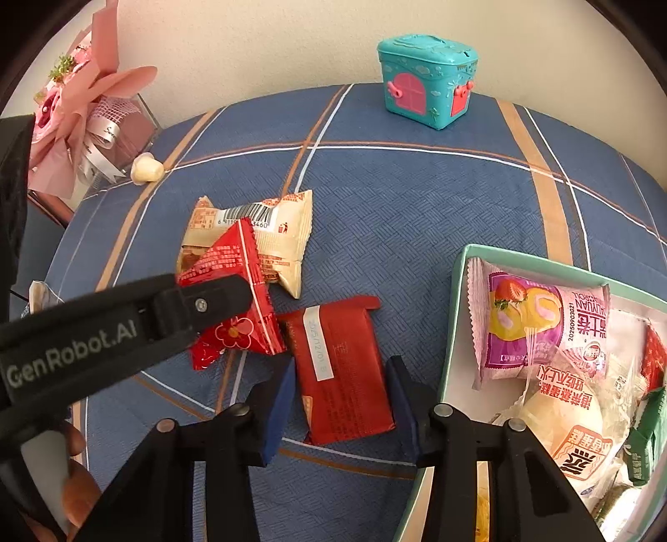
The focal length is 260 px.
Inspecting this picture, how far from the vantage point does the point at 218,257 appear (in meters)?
0.122

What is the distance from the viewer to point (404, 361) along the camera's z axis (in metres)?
0.130

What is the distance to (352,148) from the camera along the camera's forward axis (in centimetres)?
19.3

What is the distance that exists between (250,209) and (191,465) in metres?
0.134

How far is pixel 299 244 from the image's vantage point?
0.146 metres

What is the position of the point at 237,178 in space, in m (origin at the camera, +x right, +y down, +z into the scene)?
(-0.092, -0.106, 0.205)

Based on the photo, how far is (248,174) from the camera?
20.4 centimetres

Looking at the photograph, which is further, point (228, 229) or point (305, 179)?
point (305, 179)

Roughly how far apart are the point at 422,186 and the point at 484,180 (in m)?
0.053

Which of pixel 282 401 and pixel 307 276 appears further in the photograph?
pixel 307 276

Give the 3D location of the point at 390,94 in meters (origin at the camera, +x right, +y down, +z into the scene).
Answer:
(0.051, -0.193, 0.191)

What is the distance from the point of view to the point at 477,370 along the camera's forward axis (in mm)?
102

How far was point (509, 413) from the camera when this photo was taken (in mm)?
86

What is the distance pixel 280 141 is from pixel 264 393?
0.745 ft

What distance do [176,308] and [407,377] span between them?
3.48 inches

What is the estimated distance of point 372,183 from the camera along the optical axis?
17.4 centimetres

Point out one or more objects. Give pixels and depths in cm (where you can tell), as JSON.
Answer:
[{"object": "dark red packet", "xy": [342, 367], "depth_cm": 11.3}, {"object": "pink bouquet", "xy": [79, 109]}, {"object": "pink strawberry roll packet", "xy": [546, 325], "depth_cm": 8.8}]

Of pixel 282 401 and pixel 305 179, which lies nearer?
pixel 282 401
